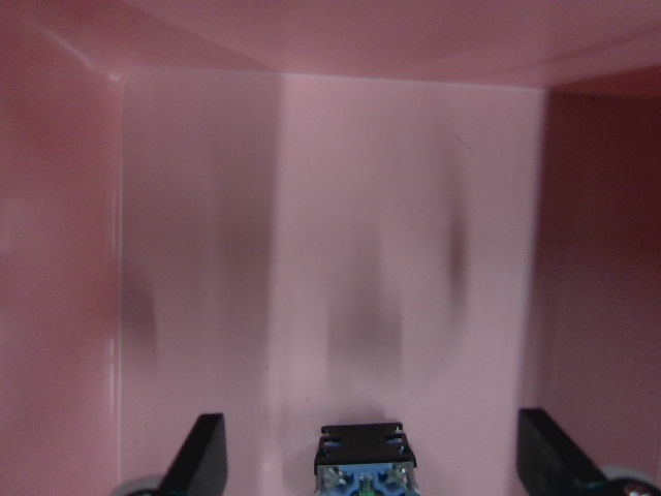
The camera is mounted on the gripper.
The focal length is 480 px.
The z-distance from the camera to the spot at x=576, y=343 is 7.2 inches.
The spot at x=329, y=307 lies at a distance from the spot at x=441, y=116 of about 3.2 inches.
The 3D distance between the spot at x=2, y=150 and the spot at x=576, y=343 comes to 7.8 inches.
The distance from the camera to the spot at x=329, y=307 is 7.2 inches.
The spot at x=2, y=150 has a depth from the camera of 4.8 inches.
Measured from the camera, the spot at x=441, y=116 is 6.9 inches away.
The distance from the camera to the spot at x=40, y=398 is 5.6 inches.
